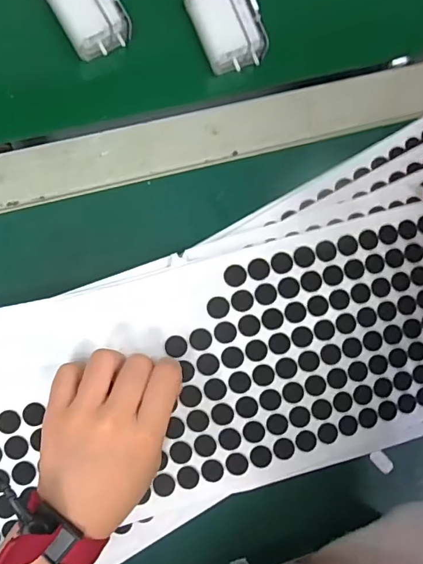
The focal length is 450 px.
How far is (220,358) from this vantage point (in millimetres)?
292

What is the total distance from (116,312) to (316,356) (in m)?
0.14

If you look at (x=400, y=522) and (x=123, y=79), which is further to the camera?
(x=123, y=79)

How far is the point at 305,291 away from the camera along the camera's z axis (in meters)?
0.32

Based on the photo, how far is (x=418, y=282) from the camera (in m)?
0.35

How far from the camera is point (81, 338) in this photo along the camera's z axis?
27.9 cm

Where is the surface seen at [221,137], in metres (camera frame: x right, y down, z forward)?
(0.003, -0.102, 0.358)

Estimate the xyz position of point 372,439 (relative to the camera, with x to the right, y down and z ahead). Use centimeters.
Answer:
(11.1, 11.5, 32.1)

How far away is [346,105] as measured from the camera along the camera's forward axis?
0.39m

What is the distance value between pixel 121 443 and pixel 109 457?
10 millimetres

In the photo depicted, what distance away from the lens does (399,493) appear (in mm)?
336

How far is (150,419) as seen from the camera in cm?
23.4

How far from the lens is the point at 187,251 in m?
0.31

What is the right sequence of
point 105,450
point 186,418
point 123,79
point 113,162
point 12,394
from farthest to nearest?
point 123,79
point 113,162
point 186,418
point 12,394
point 105,450

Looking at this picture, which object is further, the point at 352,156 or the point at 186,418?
the point at 352,156

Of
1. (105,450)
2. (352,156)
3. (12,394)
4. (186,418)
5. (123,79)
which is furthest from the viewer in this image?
(123,79)

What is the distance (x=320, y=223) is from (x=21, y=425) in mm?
248

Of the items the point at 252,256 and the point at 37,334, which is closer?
the point at 37,334

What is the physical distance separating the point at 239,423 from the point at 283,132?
0.22 meters

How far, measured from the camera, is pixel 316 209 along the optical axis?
0.35 m

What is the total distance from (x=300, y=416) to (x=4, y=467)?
0.20 m

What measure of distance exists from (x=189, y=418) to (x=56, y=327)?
106mm

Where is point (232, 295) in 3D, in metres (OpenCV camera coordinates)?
(0.011, 0.012, 0.300)
